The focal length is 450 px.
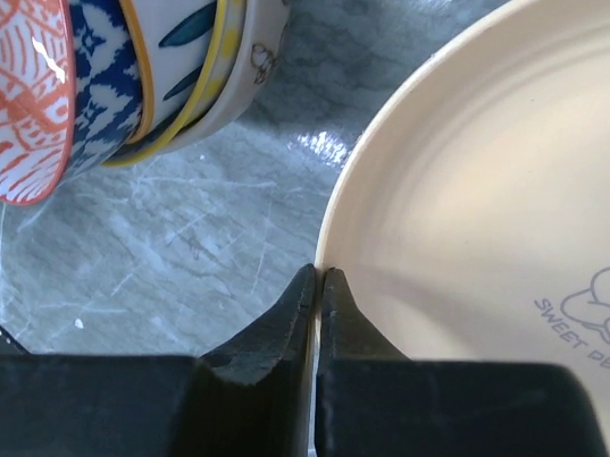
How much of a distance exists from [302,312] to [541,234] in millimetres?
89

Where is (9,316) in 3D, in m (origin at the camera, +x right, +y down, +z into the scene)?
(-0.241, 0.073, 0.381)

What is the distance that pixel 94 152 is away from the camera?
130 mm

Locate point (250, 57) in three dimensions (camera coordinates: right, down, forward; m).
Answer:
(-0.018, -0.058, 0.151)

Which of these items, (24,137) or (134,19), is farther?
(24,137)

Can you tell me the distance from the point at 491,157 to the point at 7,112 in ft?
0.58

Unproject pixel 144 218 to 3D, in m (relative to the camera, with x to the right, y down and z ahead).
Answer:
(-0.097, -0.006, 0.280)

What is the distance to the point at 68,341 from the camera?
0.35 metres

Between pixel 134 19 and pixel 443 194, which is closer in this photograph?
pixel 134 19

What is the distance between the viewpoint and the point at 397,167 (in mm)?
145

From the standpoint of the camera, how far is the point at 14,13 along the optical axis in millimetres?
175

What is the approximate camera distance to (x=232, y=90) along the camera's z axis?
0.504 feet

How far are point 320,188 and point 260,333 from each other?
0.14 metres

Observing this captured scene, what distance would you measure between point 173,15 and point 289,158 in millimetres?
110

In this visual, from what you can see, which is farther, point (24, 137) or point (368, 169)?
point (24, 137)

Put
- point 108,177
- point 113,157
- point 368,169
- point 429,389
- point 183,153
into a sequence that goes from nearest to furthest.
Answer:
point 429,389
point 368,169
point 113,157
point 183,153
point 108,177

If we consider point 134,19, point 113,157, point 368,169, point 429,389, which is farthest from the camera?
point 113,157

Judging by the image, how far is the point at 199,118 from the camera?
0.16 metres

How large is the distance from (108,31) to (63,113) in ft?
0.27

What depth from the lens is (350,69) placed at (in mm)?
196

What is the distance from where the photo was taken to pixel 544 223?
13.9 cm

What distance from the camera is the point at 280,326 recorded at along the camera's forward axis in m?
0.09

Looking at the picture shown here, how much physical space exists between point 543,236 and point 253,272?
0.513 feet
